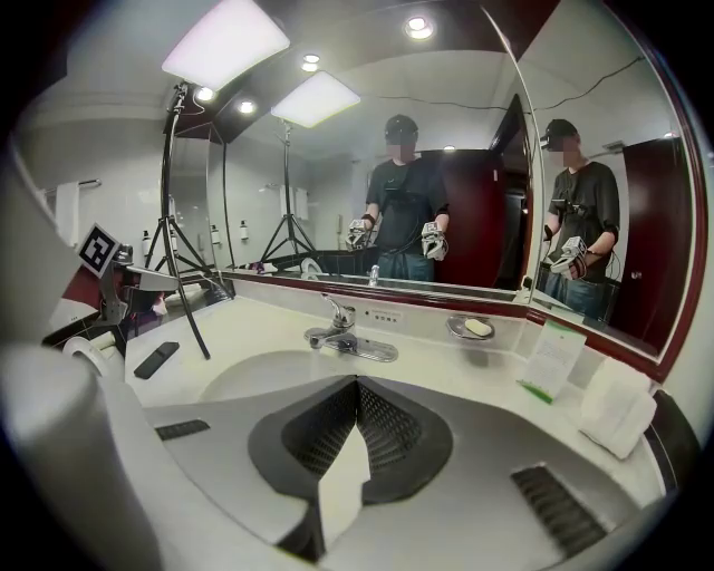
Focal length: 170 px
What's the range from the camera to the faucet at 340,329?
Estimated at 0.386 meters.
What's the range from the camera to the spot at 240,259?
Estimated at 1.281 meters.
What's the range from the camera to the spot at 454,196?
Estimated at 1.270 meters.
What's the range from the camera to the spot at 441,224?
Estimated at 0.824 meters.
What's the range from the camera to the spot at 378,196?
Estimated at 1.013 meters.
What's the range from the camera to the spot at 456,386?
Estimated at 0.281 meters.
